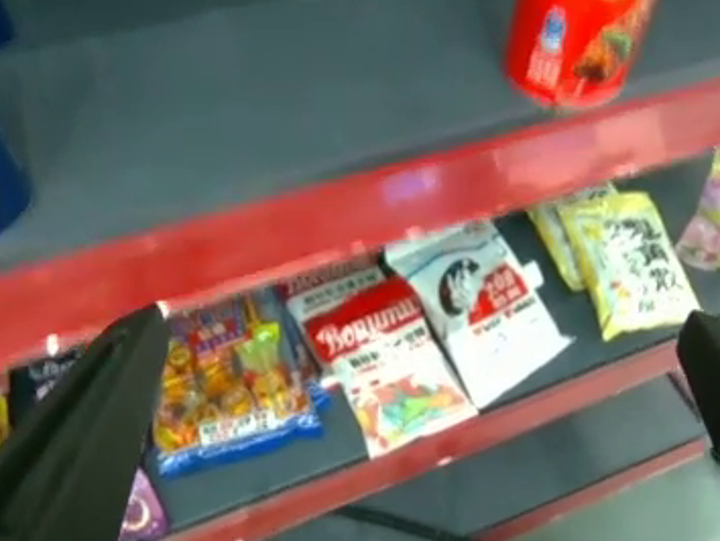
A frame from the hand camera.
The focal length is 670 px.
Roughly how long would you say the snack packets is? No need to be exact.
16 cm

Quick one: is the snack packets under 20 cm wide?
yes

